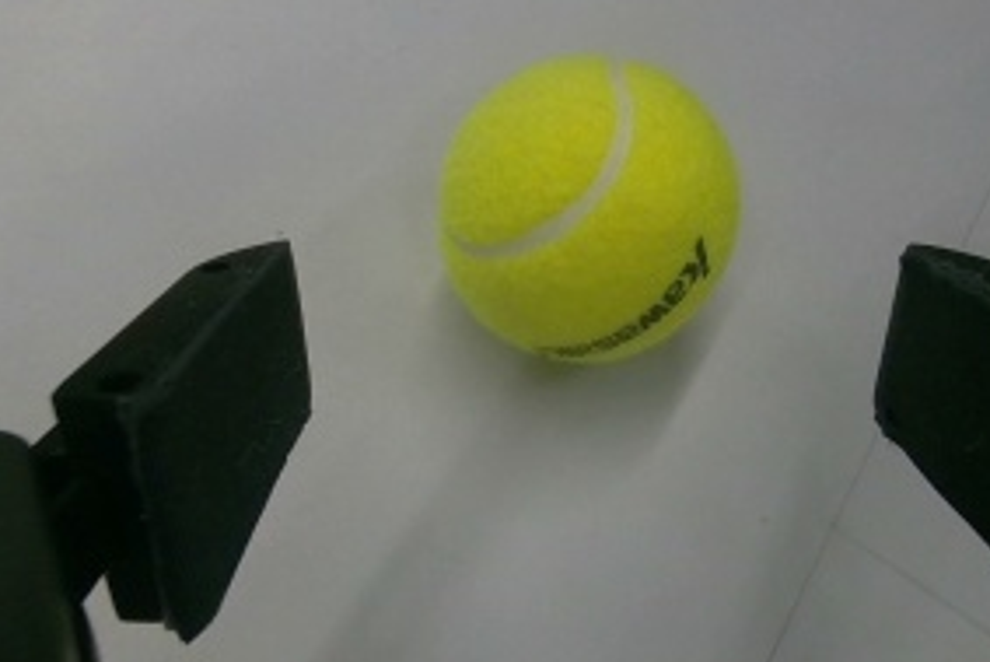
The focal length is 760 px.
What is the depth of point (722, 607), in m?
0.172
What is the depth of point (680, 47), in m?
0.248
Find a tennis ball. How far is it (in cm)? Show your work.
Location: (589, 204)
Edge pixels: (589, 57), (589, 362)
Span in the image = 362 - 57 = 305 px
True span ≈ 6.2 cm
Depth = focal length * true span / span in the image = 760 * 6.2 / 305 = 15.4 cm
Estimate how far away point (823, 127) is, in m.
0.243
